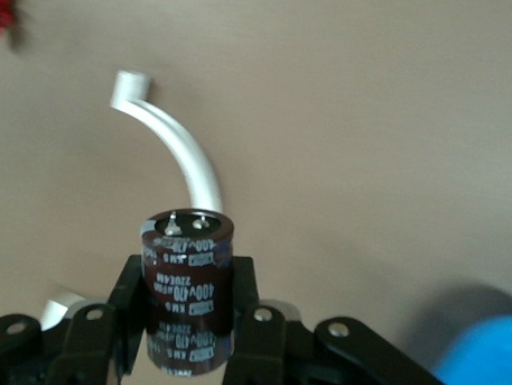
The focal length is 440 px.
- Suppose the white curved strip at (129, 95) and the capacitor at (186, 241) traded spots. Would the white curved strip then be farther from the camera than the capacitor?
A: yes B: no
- B
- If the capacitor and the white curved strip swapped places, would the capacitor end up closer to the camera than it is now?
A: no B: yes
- A
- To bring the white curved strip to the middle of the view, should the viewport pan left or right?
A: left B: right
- A
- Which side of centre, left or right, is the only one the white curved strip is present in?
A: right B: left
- B
